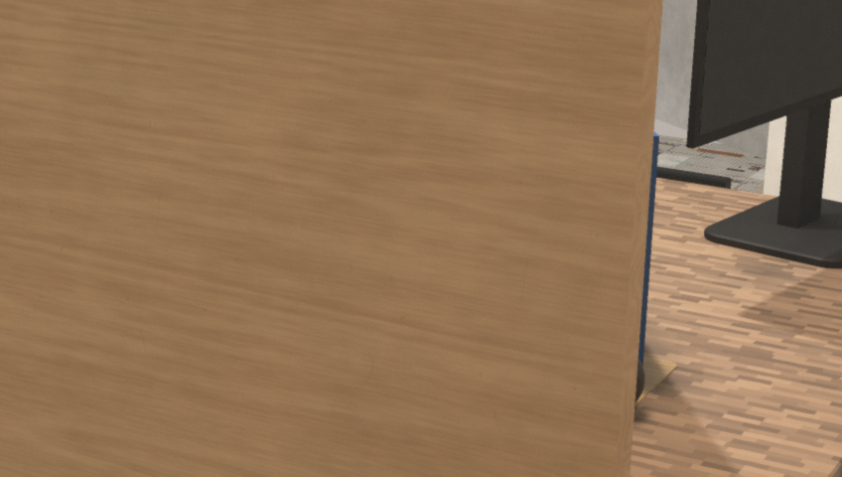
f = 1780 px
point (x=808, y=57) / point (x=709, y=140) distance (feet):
0.7
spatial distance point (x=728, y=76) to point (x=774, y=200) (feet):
1.2
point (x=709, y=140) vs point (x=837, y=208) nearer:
point (x=709, y=140)
